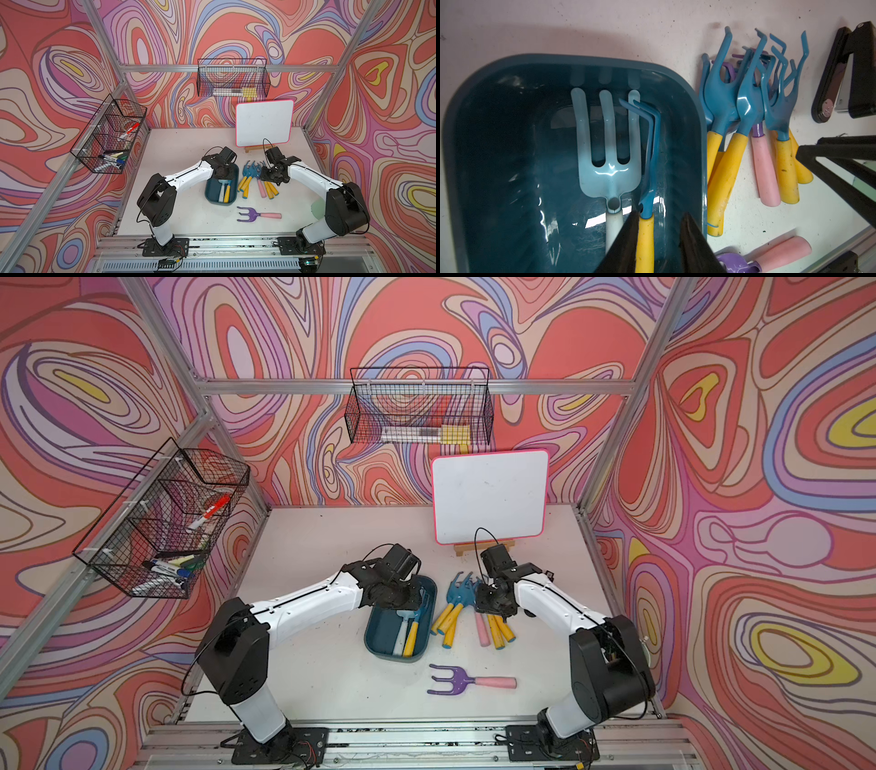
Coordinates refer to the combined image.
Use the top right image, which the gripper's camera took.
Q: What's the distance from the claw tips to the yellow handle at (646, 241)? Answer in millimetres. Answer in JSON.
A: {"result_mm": 85}
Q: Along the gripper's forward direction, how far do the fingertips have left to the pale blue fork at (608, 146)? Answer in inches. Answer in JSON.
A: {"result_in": 3}
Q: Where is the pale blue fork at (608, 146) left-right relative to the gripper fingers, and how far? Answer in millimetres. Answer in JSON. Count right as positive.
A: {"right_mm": -51}
